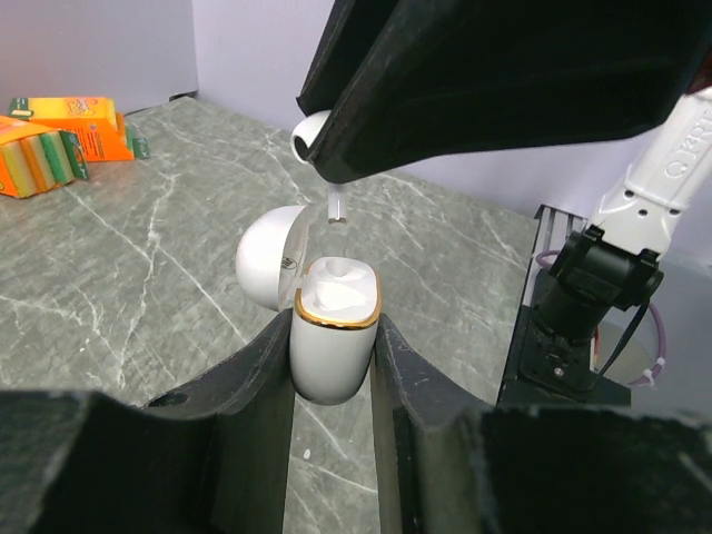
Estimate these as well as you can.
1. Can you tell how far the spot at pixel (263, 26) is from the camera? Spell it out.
Seventy-six centimetres
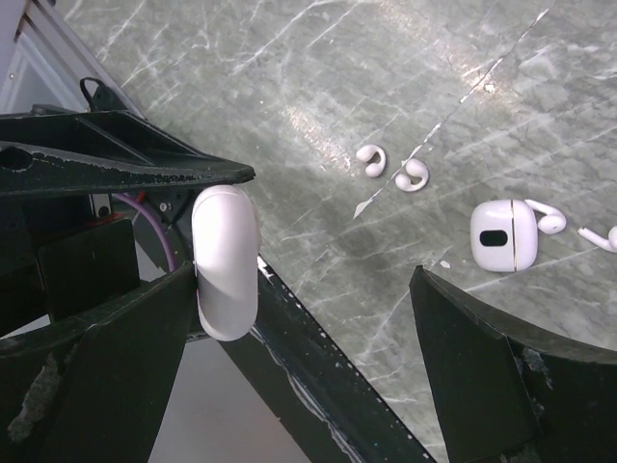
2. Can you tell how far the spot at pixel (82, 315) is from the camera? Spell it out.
Ten centimetres
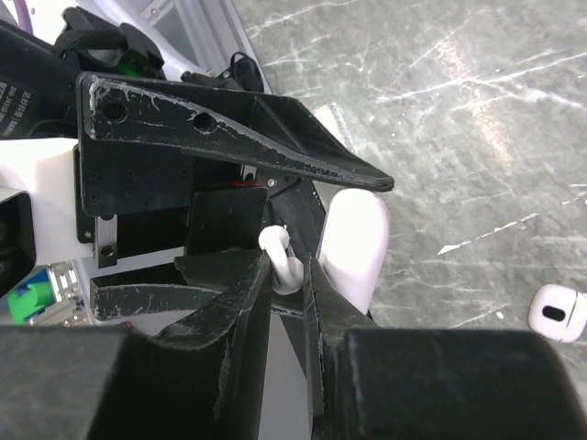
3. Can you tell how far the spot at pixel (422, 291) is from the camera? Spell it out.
Forty-two centimetres
